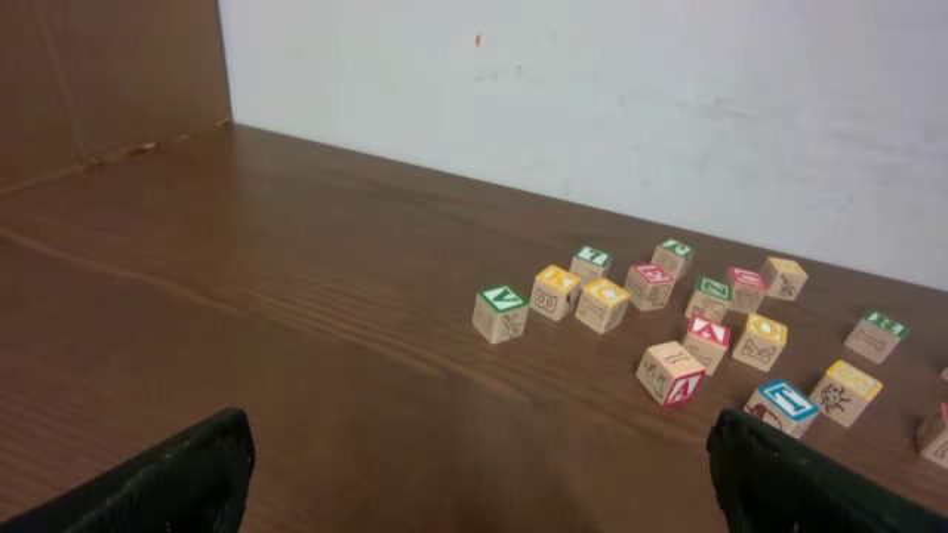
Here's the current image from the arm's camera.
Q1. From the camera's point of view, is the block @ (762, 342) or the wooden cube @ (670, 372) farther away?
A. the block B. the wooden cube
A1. A

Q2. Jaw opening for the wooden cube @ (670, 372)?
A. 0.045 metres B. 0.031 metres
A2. A

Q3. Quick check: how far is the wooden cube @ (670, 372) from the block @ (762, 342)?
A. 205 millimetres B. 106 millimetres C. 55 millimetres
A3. B

